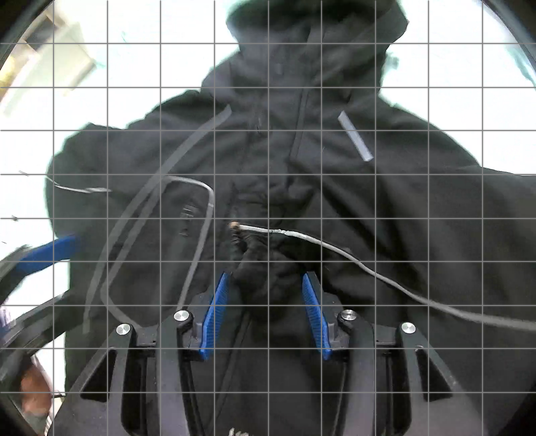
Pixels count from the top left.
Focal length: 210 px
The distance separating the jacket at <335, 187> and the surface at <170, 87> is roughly 35.9 cm.
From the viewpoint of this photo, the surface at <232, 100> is 23.1 cm away.
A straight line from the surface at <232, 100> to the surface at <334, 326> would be 26.5 cm long.
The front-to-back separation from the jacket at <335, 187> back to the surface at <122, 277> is 2.6 cm.
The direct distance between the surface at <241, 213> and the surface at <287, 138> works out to 9.1 cm.
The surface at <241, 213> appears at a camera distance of 18.6 cm.
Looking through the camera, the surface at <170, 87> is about 30.2 cm away.
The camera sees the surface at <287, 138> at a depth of 19.9 cm.
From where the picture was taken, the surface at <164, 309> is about 17.5 cm away.
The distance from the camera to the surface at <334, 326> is 7.2 cm.
